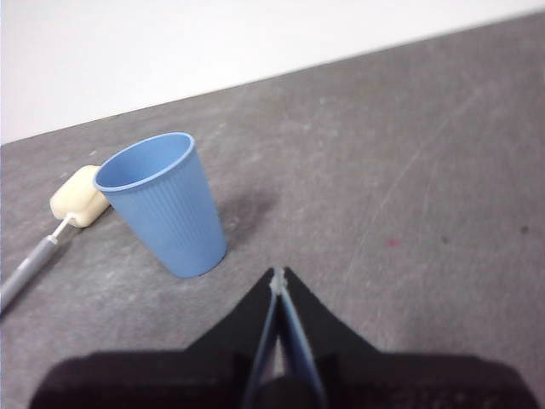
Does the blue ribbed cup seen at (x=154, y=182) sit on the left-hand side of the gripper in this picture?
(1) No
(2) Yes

2

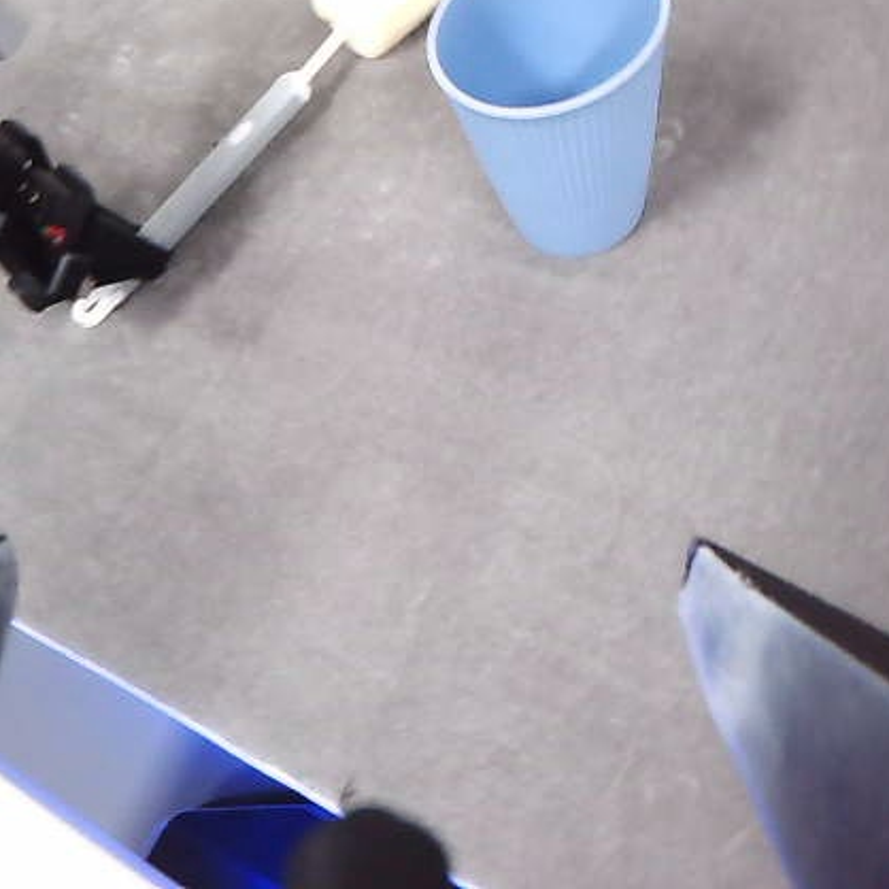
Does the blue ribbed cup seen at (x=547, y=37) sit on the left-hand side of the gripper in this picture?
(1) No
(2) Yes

1

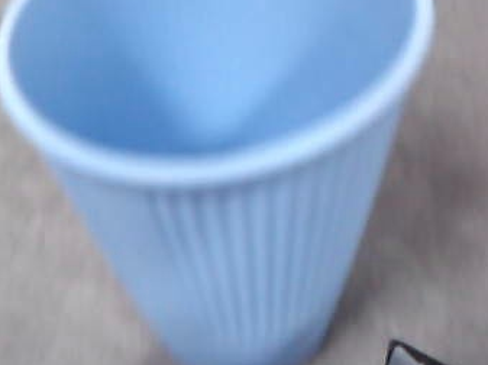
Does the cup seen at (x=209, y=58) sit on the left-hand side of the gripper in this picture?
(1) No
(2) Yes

1

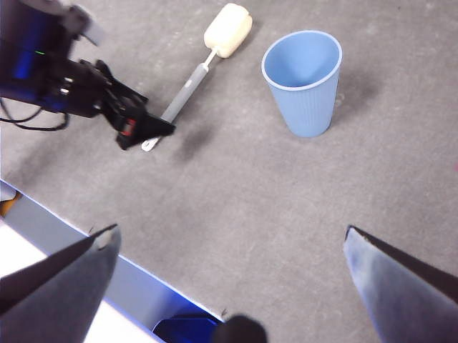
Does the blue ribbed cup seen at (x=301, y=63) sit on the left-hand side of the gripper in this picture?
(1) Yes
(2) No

2

